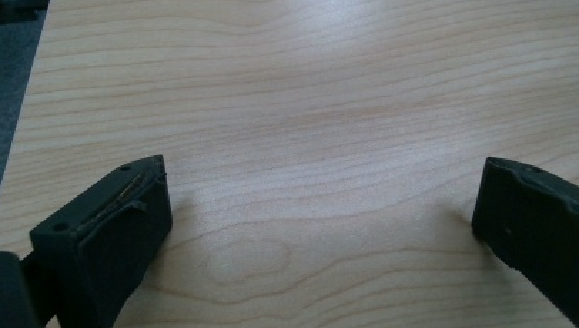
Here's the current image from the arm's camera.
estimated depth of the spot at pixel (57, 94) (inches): 4.6
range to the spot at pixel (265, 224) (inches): 3.8
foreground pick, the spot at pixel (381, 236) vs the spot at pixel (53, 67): spot at pixel (381, 236)
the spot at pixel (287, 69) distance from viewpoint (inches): 4.8
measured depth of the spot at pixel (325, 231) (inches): 3.8
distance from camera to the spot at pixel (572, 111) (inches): 4.4
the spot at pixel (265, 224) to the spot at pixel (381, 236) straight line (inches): 1.4
